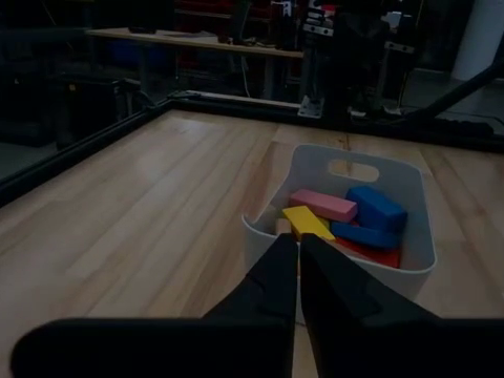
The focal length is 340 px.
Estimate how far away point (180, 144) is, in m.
0.58
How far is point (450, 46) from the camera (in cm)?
488.7
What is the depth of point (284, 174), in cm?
51.0
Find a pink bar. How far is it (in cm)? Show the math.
Pixel: (333, 208)
Endpoints: (290, 196), (355, 214)
Size in pixels = sqrt((355 - 290)^2 + (214 - 196)^2) = 67 px
Physical size: about 7.1 cm
Distance from the camera = focal length * physical size / size in pixels = 340 * 7.1 / 67 = 36.0 cm
